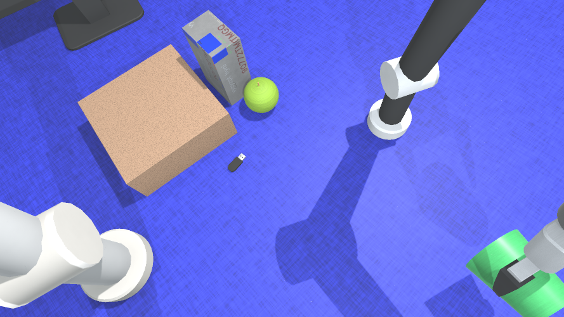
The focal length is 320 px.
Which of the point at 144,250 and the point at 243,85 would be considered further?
the point at 243,85

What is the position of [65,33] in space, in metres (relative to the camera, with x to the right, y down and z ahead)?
(-0.569, -0.330, 0.854)

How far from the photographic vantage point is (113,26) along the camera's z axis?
85.0 cm

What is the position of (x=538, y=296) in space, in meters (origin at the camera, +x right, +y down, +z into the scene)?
(0.306, 0.165, 0.387)

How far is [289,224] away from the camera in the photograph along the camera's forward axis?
2.034 ft

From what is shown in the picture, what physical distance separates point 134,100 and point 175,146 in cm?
14.5

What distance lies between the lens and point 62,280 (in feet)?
1.38

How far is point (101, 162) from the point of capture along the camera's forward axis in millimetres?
706

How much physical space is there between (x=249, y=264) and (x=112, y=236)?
0.26 m

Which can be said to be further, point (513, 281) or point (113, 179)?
point (113, 179)

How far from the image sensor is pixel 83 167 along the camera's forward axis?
0.70 meters

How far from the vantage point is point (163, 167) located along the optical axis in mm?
626

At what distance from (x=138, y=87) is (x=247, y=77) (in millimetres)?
227

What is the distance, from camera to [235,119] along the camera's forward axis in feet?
2.36

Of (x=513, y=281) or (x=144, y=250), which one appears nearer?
(x=513, y=281)

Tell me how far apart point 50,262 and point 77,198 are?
0.32m

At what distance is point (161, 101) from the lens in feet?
2.15
